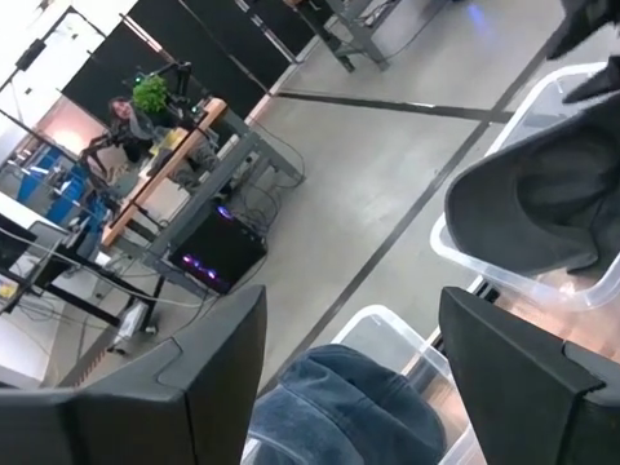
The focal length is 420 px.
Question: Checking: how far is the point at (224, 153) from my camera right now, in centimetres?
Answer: About 308.0 cm

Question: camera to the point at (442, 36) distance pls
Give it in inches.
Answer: About 119.3 in

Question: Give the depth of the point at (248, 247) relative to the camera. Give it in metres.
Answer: About 2.896 m

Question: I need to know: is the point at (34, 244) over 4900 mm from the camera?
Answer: No

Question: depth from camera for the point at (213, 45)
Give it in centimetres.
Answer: About 456.2 cm

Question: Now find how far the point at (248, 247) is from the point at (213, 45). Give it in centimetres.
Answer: About 277.1 cm

